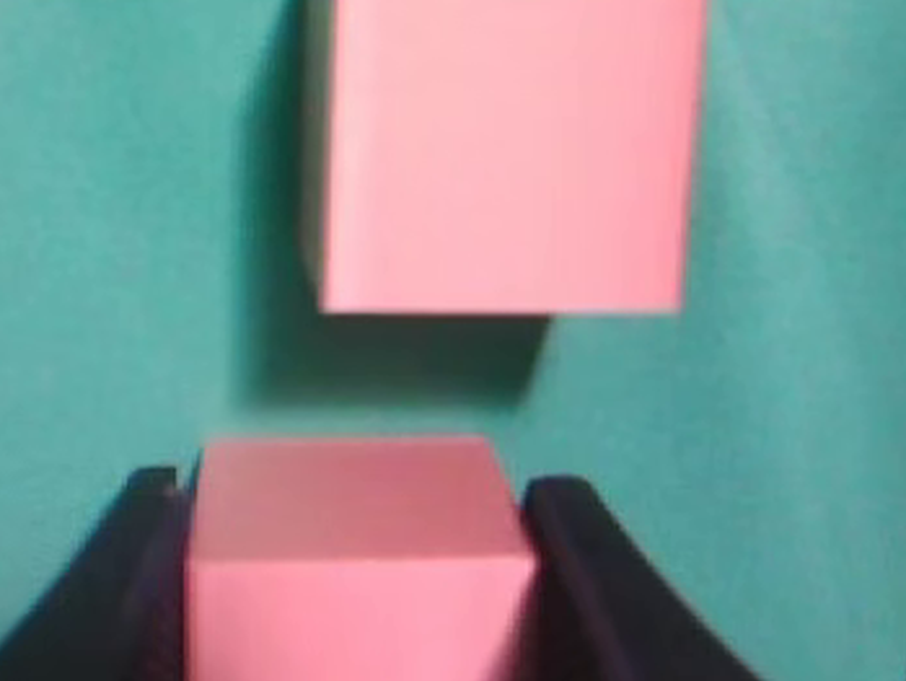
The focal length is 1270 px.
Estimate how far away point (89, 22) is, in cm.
12.2
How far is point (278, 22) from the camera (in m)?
0.12
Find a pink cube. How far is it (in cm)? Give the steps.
Pixel: (355, 658)
Edge pixels: (187, 649), (529, 649)
Span in the image = 529 − 187 = 342 px
True span ≈ 2.8 cm
Distance = focal length × true span ÷ span in the image = 1270 × 2.8 ÷ 342 = 10.4 cm
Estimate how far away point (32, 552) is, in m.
0.13
